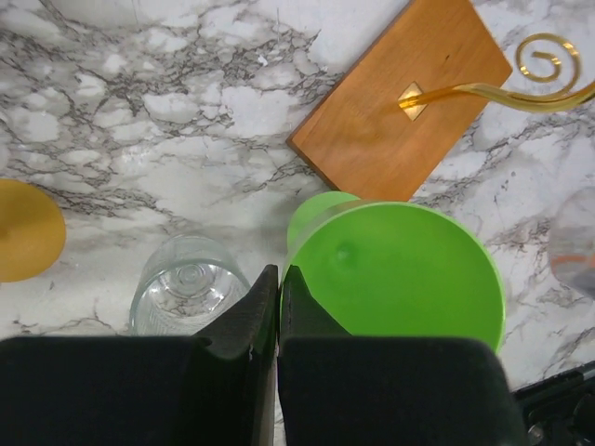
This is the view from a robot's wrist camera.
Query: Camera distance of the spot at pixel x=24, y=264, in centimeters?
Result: around 26.3 cm
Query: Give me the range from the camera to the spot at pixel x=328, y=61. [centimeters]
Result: around 31.7 cm
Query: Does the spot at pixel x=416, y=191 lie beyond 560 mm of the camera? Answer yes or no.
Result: no
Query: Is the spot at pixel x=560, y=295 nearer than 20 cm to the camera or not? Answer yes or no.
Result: no
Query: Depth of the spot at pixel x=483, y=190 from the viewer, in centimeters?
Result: around 39.3 cm
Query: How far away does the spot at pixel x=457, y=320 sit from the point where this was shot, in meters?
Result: around 0.153 m
